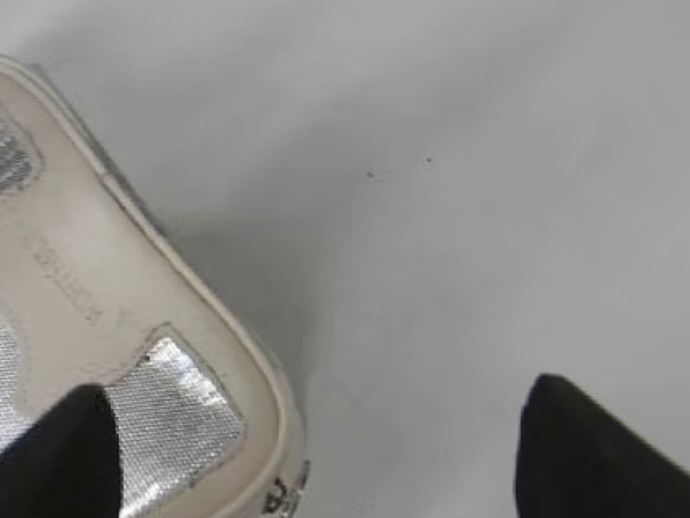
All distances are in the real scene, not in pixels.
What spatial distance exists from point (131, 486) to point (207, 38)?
0.261 metres

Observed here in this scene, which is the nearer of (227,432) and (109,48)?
(227,432)

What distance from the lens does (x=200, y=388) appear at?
23.4 cm

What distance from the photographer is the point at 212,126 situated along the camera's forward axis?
400mm

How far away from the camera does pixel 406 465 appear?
0.345 m

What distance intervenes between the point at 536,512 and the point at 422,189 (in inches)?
11.06

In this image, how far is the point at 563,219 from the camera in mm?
378

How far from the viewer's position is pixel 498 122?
39.5 centimetres

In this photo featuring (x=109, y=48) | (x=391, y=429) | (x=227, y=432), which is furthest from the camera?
(x=109, y=48)

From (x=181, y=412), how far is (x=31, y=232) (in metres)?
0.074

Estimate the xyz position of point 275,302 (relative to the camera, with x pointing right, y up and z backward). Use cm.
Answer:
(-3.2, -2.0, -37.0)

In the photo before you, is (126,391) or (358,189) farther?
(358,189)

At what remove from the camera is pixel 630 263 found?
36.9 centimetres

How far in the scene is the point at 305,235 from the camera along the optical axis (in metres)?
0.380

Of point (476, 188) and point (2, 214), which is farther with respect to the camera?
point (476, 188)

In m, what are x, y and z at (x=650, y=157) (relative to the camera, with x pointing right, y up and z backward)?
(0.145, 0.048, -0.386)

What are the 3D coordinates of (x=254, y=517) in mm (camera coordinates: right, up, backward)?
(-26, -75, -230)

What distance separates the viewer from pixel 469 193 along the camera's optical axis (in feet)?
1.259

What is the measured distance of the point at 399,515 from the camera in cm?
33.8

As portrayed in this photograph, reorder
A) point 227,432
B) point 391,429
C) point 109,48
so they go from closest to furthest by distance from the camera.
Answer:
point 227,432, point 391,429, point 109,48

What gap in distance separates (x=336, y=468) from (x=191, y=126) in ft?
0.598

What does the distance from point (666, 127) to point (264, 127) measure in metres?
0.195

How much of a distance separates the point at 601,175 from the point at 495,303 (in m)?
0.082
